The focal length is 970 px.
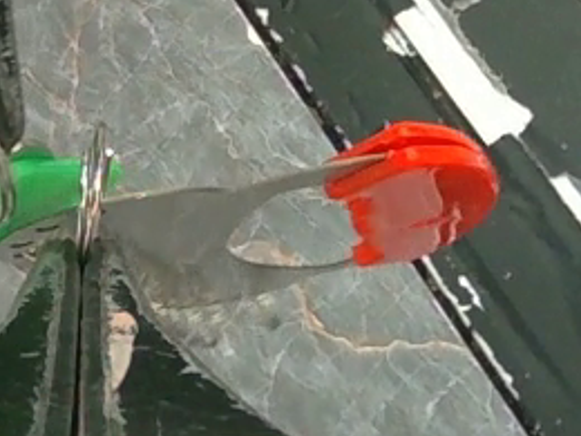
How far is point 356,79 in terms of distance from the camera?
441 mm

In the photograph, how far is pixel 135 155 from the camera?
0.458 m

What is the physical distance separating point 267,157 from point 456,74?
8.9cm

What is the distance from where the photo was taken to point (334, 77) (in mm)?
443

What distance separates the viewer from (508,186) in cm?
42.2

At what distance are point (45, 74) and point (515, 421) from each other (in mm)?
265

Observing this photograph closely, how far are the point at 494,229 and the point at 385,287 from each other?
0.050 metres

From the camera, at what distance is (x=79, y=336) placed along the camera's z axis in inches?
4.18

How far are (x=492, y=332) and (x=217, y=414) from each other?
342mm

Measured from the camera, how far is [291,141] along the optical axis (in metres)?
0.443

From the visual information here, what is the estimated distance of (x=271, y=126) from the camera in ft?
1.463

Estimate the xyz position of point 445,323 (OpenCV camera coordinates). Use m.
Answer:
(0.061, 0.042, 0.422)

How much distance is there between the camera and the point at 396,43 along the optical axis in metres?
0.439

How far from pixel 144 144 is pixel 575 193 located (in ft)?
0.615

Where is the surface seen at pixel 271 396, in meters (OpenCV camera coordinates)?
(-0.010, 0.077, 0.433)

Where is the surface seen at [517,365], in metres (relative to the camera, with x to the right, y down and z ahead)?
(0.086, 0.057, 0.413)

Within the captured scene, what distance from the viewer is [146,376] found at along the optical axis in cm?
9.4
